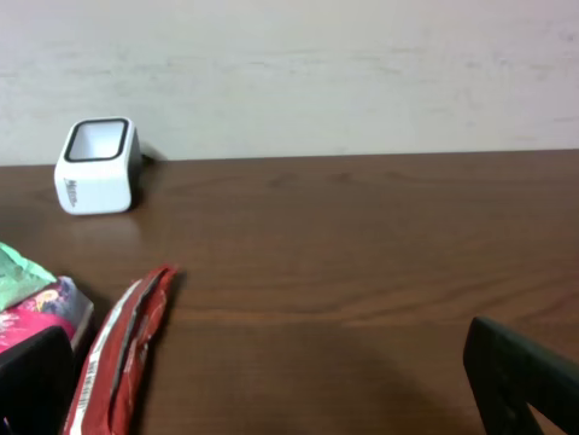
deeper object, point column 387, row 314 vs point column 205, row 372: Point column 387, row 314
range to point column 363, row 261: 38.5 centimeters
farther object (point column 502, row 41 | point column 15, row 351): Point column 502, row 41
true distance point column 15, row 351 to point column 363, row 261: 33.6 centimeters
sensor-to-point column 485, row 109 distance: 58.2 centimeters
